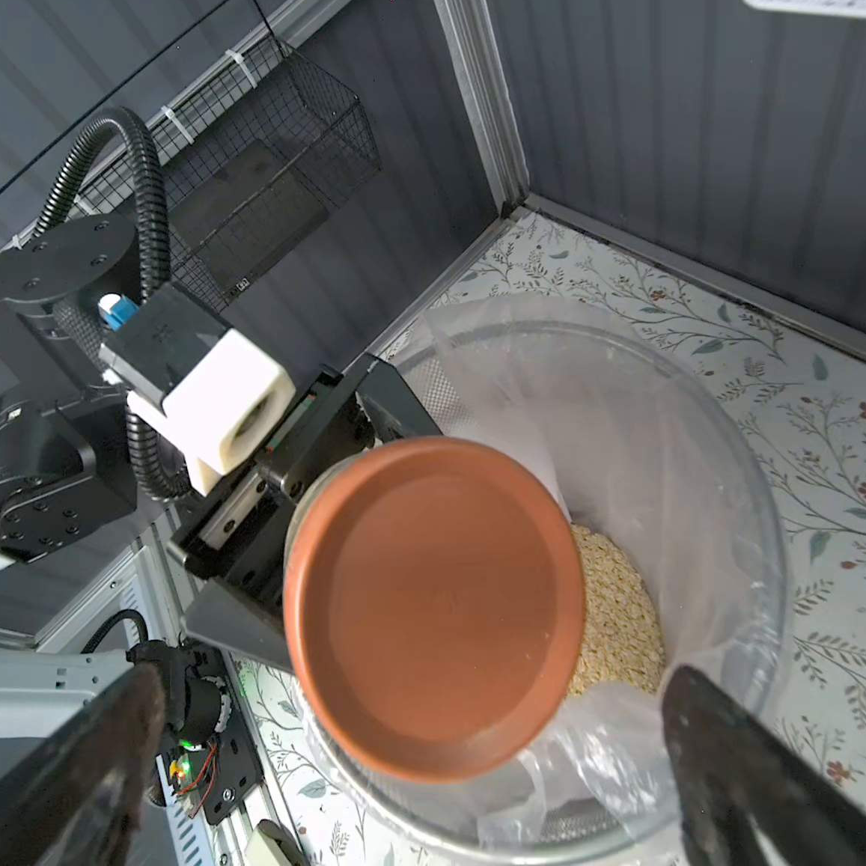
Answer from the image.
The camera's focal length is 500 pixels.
Question: What lateral offset do the fingertips have to make up to be aligned with the lid in centimetres? Format: JSON Positive means left.
Answer: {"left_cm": -0.4}

Question: How far forward along the gripper's axis does the lid sit relative to the gripper's fingertips in centimetres? Format: JSON
Answer: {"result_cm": 3.6}

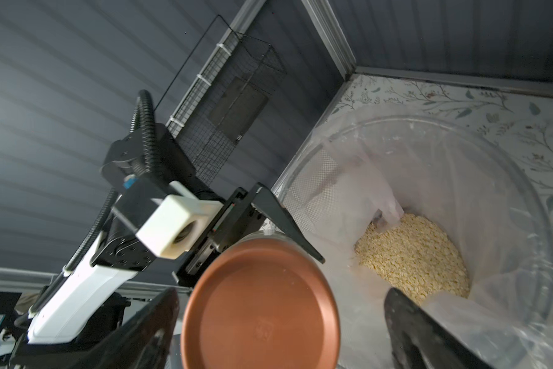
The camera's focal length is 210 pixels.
Question: What lateral offset do the fingertips have to make up to be aligned with the lid in centimetres? Format: JSON Count left as positive.
Answer: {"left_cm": 1.2}

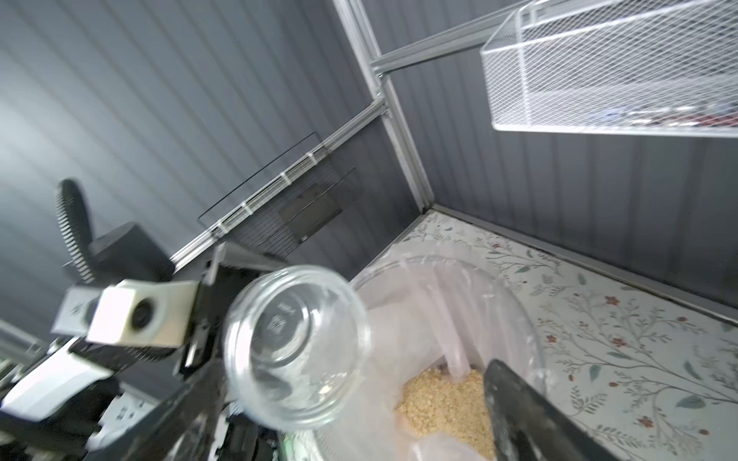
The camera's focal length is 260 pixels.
Question: What lateral offset do the fingertips have to make up to be aligned with the plastic liner at pixel (447, 314) in centimetres? Format: JSON Count left as positive.
Answer: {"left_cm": -13.8}

